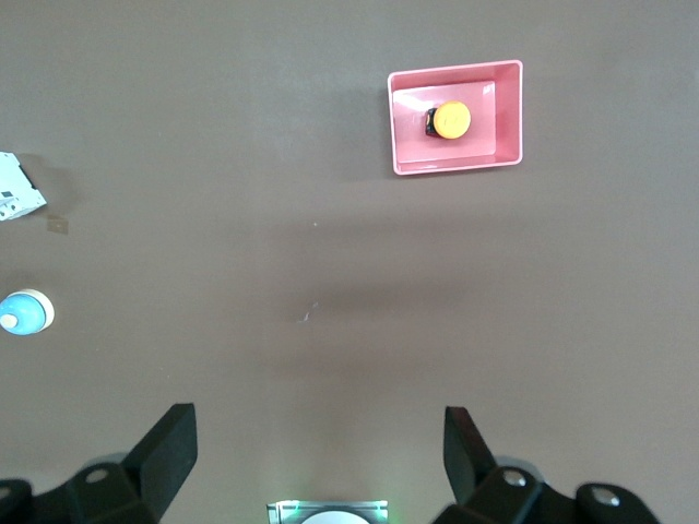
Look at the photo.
- Please report the distance between the lens and pixel 306,166.
- Approximately 55 cm.
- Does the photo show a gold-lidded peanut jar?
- Nope.
- how far apart the yellow button located at 453,119 and pixel 498,324
- Approximately 30 cm.
- Is the pink bin in excess of 70 cm from the lens?
- Nope.
